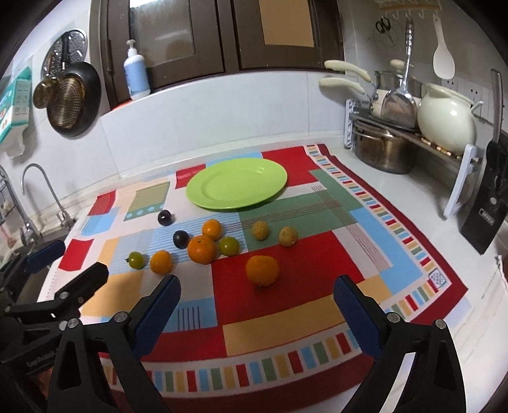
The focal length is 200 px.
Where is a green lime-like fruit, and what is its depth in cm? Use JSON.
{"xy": [136, 260], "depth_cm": 25.3}
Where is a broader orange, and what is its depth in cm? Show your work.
Location: (202, 248)
Opposite edges: (202, 235), (202, 264)
Size in pixels = 264 - 235 = 29 px
Physical size ≈ 3.9 cm
Depth = focal length · physical size / size in pixels = 200 · 3.9 / 29 = 26.9 cm
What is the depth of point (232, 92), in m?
0.422
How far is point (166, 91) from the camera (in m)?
0.376
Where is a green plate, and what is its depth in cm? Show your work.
Location: (240, 182)
Opposite edges: (186, 193), (286, 173)
Size in pixels = √((286 - 186)² + (193 - 173)²) = 102 px
Physical size ≈ 21.6 cm
Depth = focal length · physical size / size in pixels = 200 · 21.6 / 102 = 42.4 cm
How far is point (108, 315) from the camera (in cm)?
19.3
